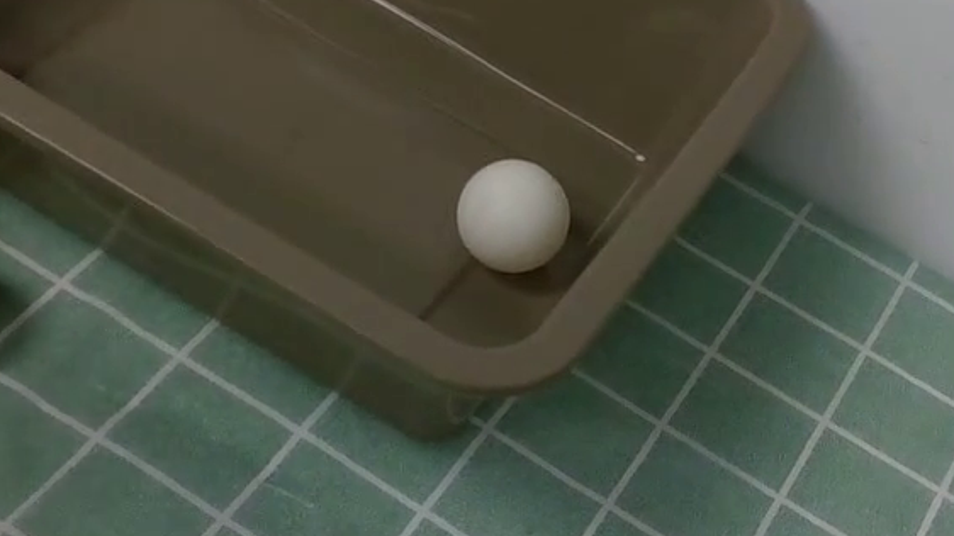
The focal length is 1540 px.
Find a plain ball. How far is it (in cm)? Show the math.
Position in the image: (511, 207)
Edge pixels: (457, 216), (569, 216)
Span in the image = 569 - 457 = 112 px
True span ~ 3.9 cm
Depth = focal length * true span / span in the image = 1540 * 3.9 / 112 = 53.6 cm
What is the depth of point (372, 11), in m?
0.62
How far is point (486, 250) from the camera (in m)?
0.54
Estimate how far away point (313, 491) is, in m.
0.49
